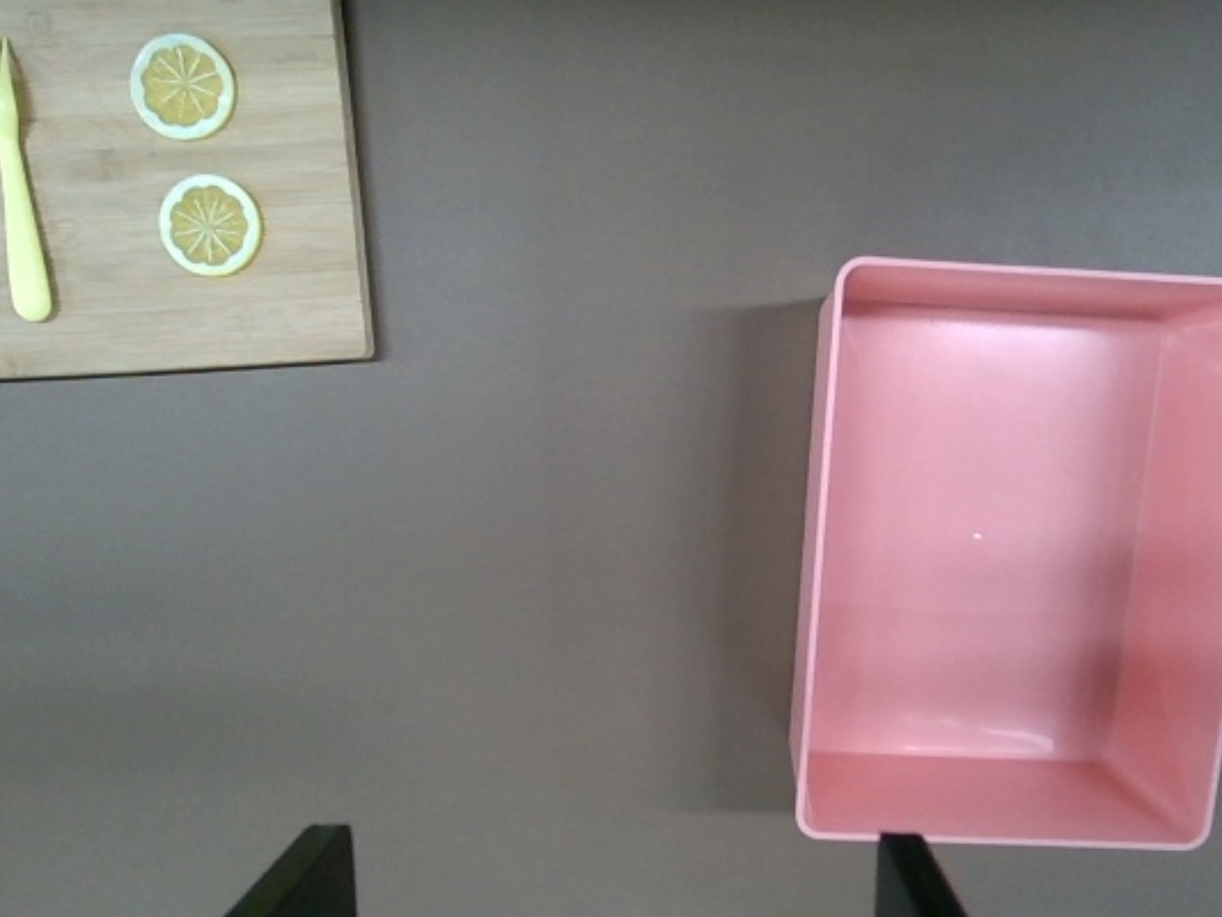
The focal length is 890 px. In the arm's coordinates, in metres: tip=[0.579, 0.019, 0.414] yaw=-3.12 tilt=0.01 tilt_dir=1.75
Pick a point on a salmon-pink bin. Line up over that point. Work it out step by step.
Salmon-pink bin: at (819, 549)
Going straight down, the gripper lands at: (657, 536)
Gap right in the image ≈ 0.089 m
Gap up in the image ≈ 0.005 m
Image right, in the arm's axes = (cos(yaw), sin(yaw)) = (cos(-3.12), sin(-3.12)) = (-1.000, -0.022)
Image up, in the arm's axes = (-sin(yaw), cos(yaw)) = (0.022, -1.000)
Move = gap right * image right + gap up * image up = 0.089 * (-1.000, -0.022) + 0.005 * (0.022, -1.000) = (-0.089, -0.007) m
New position = tip + move = (0.579, 0.019) + (-0.089, -0.007) = (0.490, 0.012) m
Distance to move = sqrt((-0.089)^2 + (-0.007)^2) = 0.089 m
Already lined up (within 0.02 m)? 0.089 >= 0.02, so no
